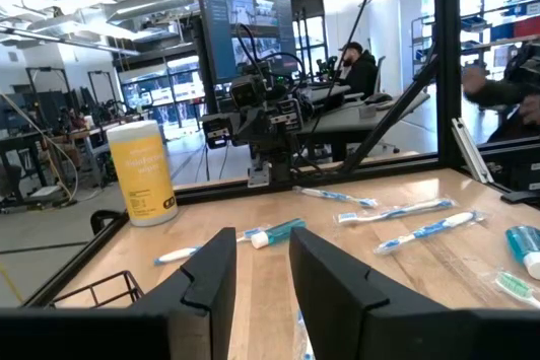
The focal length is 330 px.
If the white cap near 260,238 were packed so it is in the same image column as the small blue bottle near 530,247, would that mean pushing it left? No
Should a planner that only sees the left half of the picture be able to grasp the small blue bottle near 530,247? No
